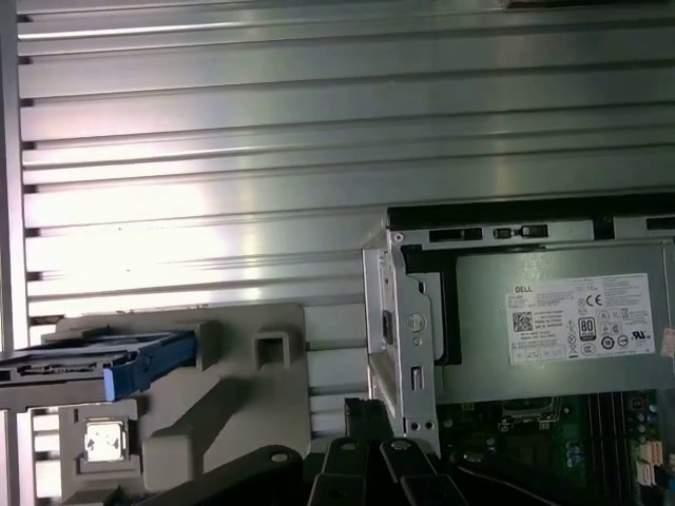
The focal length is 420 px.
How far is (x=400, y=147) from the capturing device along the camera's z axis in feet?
1.25

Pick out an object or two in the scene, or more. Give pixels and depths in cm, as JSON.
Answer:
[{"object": "disk", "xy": [85, 364], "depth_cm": 21.9}, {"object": "open computer case", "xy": [406, 317], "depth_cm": 20.1}, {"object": "tabletop", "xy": [212, 158], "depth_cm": 37.9}, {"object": "grey holder", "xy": [244, 369], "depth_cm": 36.5}]

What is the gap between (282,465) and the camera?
0.336 feet

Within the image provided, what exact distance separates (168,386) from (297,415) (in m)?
0.12

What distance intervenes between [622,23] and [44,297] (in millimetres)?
593

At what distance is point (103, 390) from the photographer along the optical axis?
0.21m

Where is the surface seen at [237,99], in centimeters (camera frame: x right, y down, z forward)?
(-9.2, -14.6, 38.1)

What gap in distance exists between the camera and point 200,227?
376 mm

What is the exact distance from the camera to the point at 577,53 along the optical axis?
38.8cm

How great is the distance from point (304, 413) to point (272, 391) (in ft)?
0.11

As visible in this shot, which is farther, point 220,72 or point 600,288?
point 220,72

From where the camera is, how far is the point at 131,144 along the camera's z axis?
1.240 ft

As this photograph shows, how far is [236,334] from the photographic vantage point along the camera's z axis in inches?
14.43

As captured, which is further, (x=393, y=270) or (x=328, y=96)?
(x=328, y=96)

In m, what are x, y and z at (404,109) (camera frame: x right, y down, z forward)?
(0.062, -0.138, 0.383)

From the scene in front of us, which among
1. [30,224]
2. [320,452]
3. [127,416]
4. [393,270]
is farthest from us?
[30,224]

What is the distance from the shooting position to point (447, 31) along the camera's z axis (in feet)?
1.27

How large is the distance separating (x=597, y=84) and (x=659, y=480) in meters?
0.35
